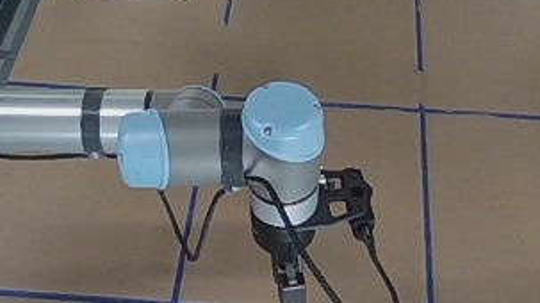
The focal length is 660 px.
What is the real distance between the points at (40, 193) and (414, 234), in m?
0.643
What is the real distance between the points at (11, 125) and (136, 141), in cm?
20.0
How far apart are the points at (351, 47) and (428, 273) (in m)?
0.492
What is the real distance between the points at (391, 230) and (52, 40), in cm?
78.0
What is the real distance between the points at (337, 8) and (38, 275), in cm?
77.5
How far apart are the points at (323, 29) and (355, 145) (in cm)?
29.1
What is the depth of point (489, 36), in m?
1.351
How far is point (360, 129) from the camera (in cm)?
121.6
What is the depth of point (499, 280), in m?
1.051
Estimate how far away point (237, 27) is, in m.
1.358
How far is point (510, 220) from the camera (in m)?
1.110
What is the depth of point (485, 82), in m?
1.273
